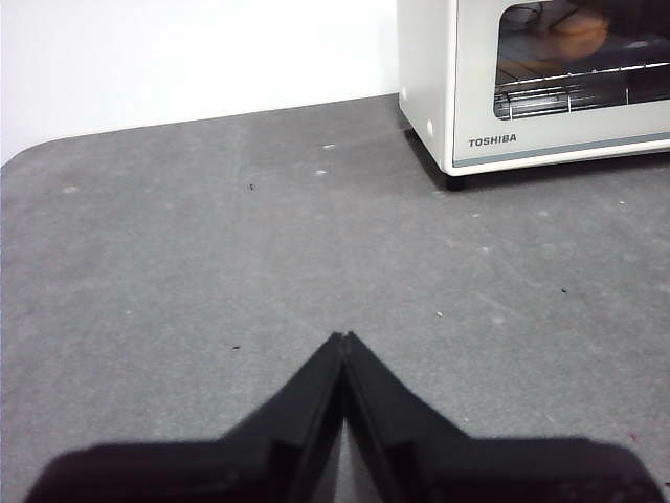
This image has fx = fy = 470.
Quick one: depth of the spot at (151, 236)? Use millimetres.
436 millimetres.
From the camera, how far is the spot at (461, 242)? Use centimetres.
37.5 centimetres.
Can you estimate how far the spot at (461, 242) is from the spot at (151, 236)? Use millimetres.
276 millimetres.
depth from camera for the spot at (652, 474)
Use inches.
8.2 inches.
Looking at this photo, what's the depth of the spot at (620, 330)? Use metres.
0.282 metres.
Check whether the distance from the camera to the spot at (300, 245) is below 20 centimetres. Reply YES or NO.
NO.
